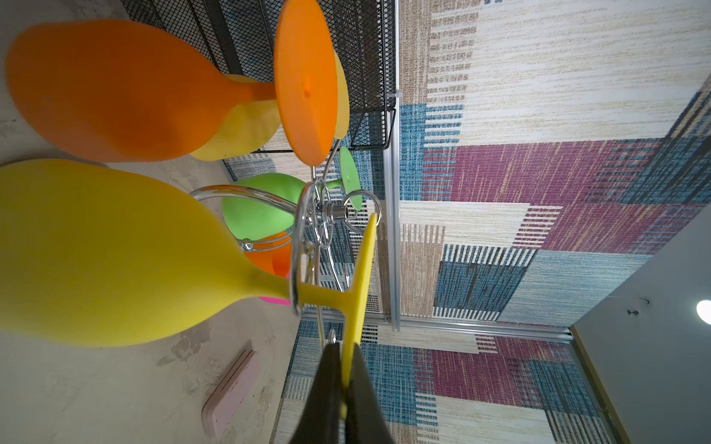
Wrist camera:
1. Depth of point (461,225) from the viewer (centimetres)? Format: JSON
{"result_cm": 60.5}
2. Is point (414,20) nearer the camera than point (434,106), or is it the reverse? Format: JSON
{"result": "point (414,20)"}
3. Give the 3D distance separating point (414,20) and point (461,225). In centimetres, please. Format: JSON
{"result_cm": 42.1}
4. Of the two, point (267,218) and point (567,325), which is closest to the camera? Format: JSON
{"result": "point (267,218)"}
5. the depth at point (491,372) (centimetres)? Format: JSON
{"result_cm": 79.7}
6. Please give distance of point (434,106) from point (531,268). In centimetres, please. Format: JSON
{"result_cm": 50.7}
